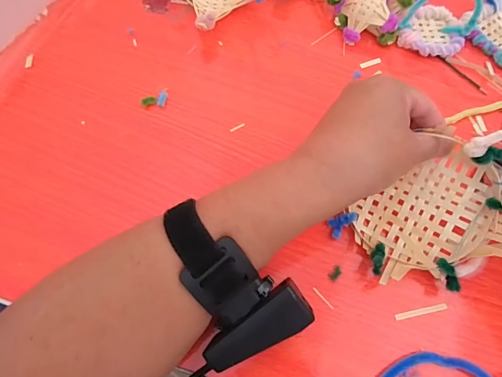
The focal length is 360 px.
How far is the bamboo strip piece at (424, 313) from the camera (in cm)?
26.7
